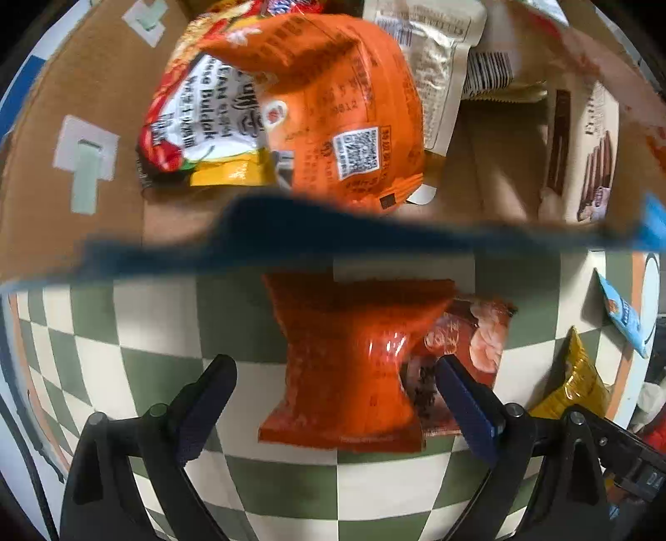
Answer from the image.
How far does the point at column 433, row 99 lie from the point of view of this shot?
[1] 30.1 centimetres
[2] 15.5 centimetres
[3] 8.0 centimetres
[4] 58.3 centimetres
[3] 8.0 centimetres
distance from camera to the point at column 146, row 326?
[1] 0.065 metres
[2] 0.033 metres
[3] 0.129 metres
[3] 0.129 metres
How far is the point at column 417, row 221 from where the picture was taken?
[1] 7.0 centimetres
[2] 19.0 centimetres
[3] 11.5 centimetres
[3] 11.5 centimetres
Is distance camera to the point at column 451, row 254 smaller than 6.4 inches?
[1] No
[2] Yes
[2] Yes
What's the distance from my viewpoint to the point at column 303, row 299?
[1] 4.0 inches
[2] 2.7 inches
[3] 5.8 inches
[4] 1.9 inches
[1] 4.0 inches
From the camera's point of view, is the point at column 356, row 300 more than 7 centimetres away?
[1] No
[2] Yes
[2] Yes
